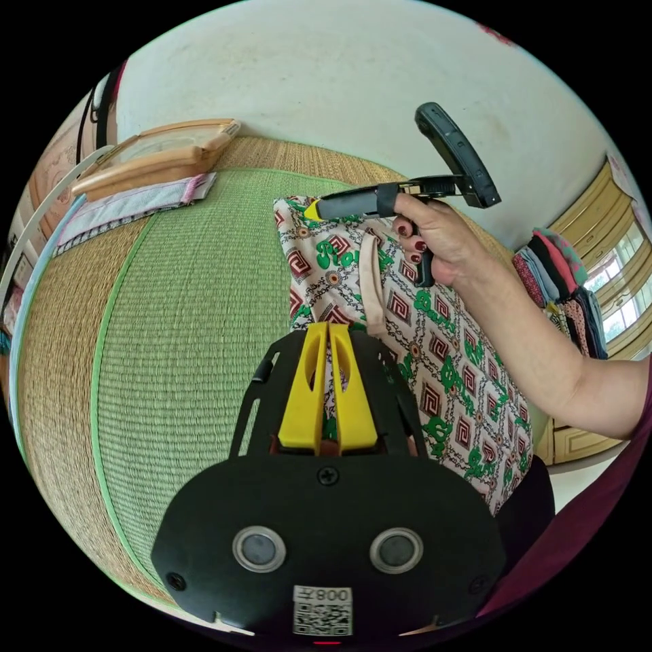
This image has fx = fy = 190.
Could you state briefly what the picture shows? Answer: The picture shows a hand-held tool and a black gripper with yellow jaws positioned at a patterned fabric item on a woven mat.
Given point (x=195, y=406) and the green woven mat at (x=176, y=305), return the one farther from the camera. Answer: green woven mat at (x=176, y=305)
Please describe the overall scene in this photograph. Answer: The fisheye view shows a room in which woven matting lies beside a pale wall, with a black gripper with yellow jaws in the foreground. A person's hand holds a second black tool with a yellow tip over a patterned fabric item. A stack of folded fabrics and light wooden furniture with drawers appear on the right.
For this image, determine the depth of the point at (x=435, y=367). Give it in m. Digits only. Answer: 0.251
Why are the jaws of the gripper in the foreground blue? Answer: The jaws of the gripper in the foreground are yellow, not blue.
